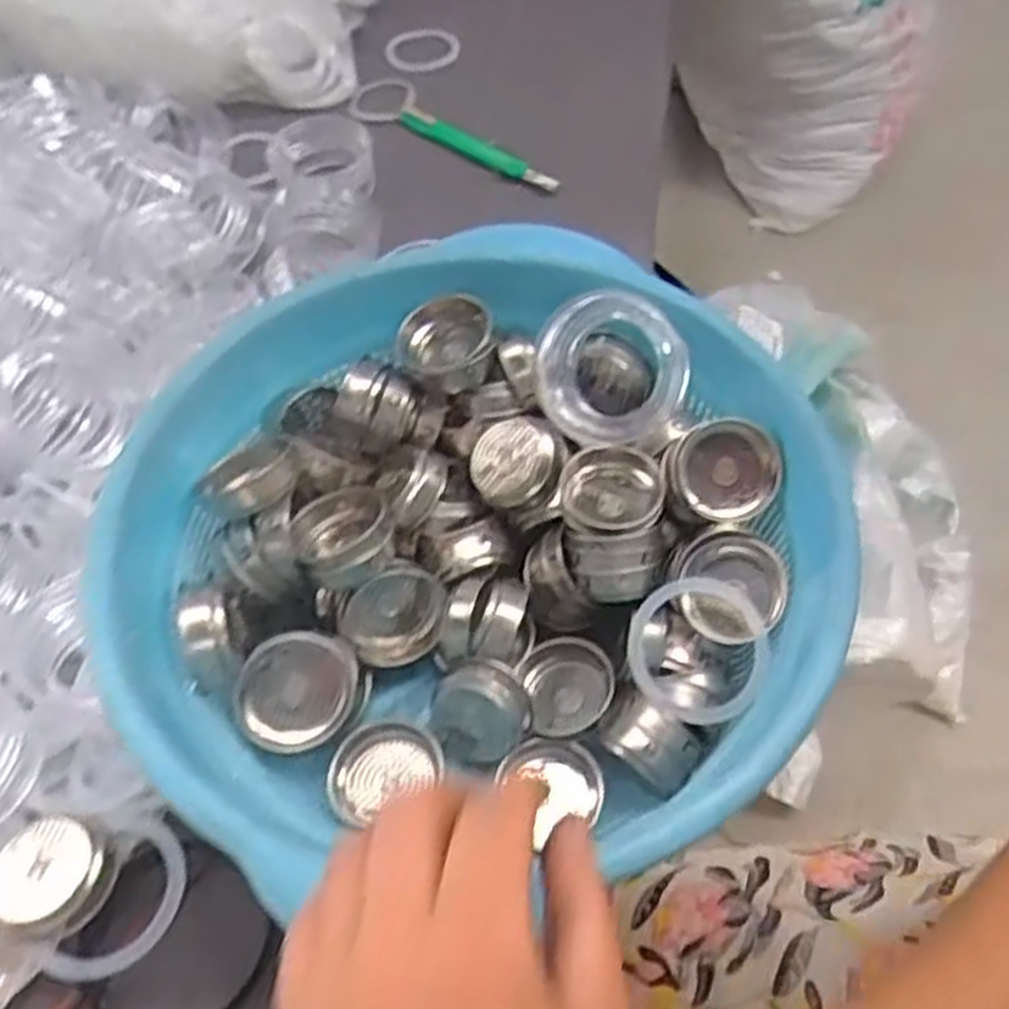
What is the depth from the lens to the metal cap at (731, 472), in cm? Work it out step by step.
Edge pixels: (664, 472), (783, 472)
Real span across the view ≈ 5.4 cm
Span in pixels = 783 − 664 = 119 px
Focal length ≈ 940 px
Depth = focal length × real span / span in pixels = 940 × 5.4 / 119 = 42.7 cm
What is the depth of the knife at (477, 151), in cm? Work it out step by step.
Edge pixels: (400, 112), (557, 191)
Real span across the view ≈ 12.7 cm
Span in pixels = √((557 − 400)² + (191 − 112)²) = 176 px
Depth = focal length × real span / span in pixels = 940 × 12.7 / 176 = 67.8 cm
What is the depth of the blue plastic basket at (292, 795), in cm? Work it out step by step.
Edge pixels: (79, 579), (861, 579)
Real span across the view ≈ 33.4 cm
Span in pixels = 861 − 79 = 782 px
Depth = focal length × real span / span in pixels = 940 × 33.4 / 782 = 40.1 cm
